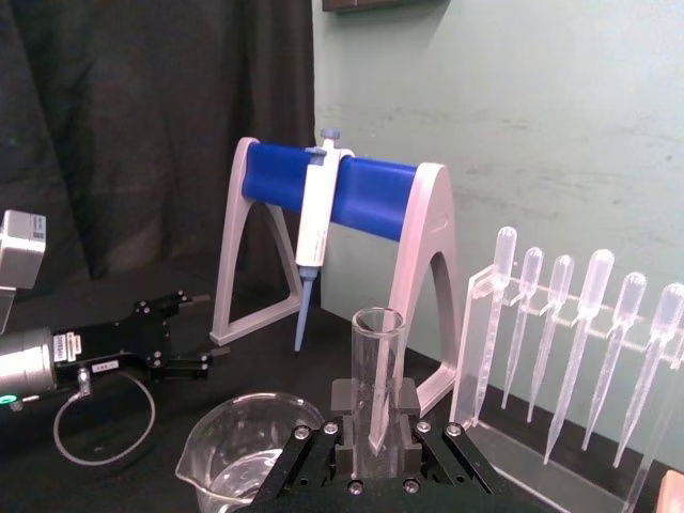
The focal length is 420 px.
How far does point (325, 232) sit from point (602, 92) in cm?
48.0

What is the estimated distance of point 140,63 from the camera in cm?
72.5

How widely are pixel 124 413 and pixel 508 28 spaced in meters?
0.765

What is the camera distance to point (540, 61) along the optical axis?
0.646 m

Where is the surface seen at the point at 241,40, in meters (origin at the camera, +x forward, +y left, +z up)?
(0.807, 0.194, 0.420)

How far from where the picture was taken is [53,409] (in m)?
0.472

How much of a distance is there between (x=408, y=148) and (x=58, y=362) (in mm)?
683

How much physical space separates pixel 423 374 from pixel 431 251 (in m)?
0.223

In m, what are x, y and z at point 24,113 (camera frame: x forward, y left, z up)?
(0.629, 0.479, 0.216)

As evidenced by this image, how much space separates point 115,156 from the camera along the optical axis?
748 millimetres

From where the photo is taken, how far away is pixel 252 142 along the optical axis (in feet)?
1.775

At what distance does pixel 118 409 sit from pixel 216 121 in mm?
572

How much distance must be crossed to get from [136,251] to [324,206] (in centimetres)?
55.8

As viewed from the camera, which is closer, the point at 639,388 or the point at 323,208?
the point at 639,388

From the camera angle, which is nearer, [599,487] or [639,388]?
[639,388]

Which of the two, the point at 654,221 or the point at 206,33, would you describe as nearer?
the point at 654,221

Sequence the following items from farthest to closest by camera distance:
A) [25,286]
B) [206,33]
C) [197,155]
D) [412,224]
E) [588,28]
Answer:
[197,155] > [206,33] > [588,28] > [412,224] > [25,286]

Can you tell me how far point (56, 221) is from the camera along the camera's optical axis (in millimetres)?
703

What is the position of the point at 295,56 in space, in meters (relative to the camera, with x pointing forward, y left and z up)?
(0.851, 0.094, 0.409)

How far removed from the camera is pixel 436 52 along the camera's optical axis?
0.746 m

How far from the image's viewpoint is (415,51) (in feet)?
2.531

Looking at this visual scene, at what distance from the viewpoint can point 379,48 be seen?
0.813 m

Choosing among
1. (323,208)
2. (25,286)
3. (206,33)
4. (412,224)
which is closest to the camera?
(25,286)
